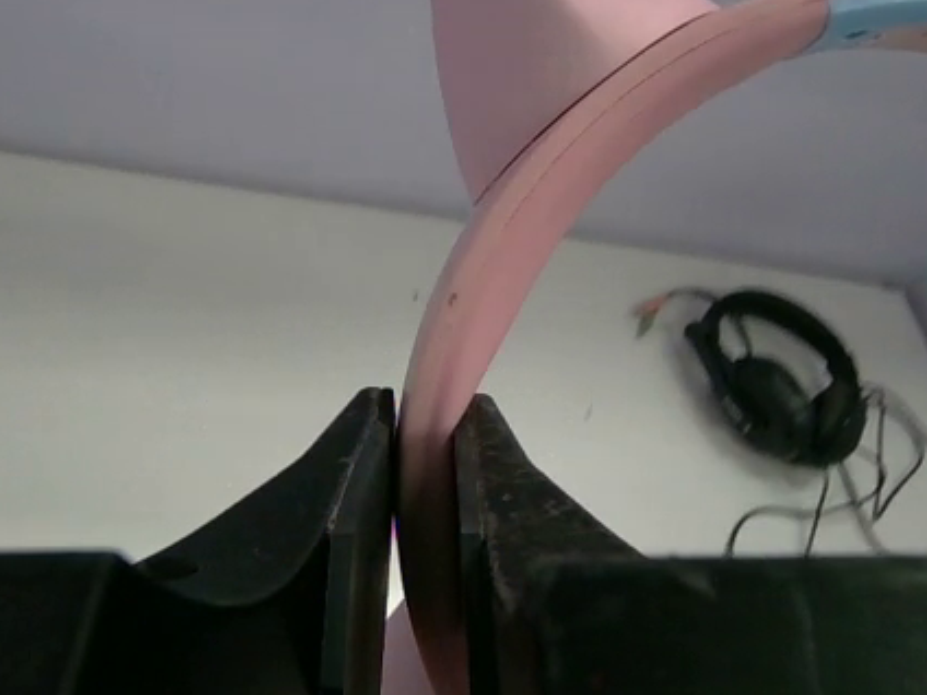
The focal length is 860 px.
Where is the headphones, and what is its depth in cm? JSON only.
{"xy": [794, 427], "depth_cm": 70.8}
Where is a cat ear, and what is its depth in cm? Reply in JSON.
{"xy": [543, 5], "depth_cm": 13.2}
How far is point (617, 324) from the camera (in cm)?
78.8
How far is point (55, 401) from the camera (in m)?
0.563
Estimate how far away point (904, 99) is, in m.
0.743
